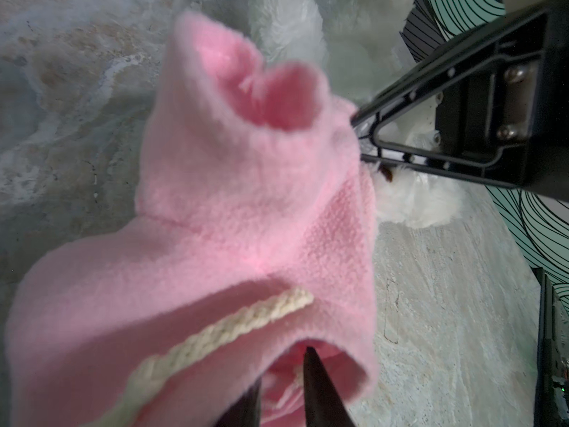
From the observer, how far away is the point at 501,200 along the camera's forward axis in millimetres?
571

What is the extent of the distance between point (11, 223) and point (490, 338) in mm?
474

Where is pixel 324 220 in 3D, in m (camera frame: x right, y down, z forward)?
(0.014, 0.003, 0.083)

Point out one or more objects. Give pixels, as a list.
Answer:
- sleeve (270, 100)

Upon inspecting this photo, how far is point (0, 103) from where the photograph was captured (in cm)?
11.9

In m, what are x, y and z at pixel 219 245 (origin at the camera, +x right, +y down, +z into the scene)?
(-0.019, 0.009, 0.070)

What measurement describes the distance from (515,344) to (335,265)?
450 millimetres

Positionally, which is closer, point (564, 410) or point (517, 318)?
point (564, 410)

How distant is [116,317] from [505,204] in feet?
2.488

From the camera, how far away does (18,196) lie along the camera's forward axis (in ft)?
0.364

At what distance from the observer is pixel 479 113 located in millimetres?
109

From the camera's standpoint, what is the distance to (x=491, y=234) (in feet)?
1.465

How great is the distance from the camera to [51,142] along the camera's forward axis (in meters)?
0.125

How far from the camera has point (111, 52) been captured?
16.0cm

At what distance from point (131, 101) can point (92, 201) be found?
0.069 m

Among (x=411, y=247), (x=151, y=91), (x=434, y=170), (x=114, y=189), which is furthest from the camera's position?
(x=411, y=247)

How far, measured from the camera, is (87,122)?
138 mm

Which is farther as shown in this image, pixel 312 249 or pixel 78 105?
pixel 78 105
